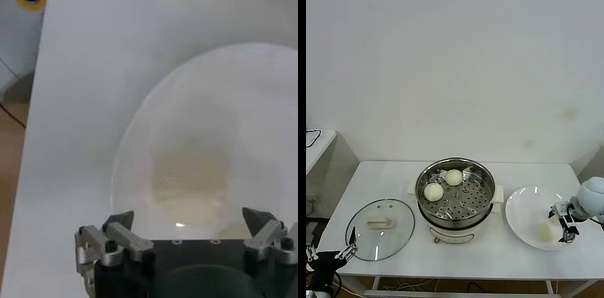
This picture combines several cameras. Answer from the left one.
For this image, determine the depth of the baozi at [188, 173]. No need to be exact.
281 mm

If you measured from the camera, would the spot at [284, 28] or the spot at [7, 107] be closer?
the spot at [284, 28]

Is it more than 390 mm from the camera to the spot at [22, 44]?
yes

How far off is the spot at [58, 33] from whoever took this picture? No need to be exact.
275 mm

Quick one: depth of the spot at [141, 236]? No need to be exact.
279 mm

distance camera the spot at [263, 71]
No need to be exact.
269 mm

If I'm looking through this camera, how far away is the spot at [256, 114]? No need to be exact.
285 mm

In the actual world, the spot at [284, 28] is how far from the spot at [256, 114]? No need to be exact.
106 mm

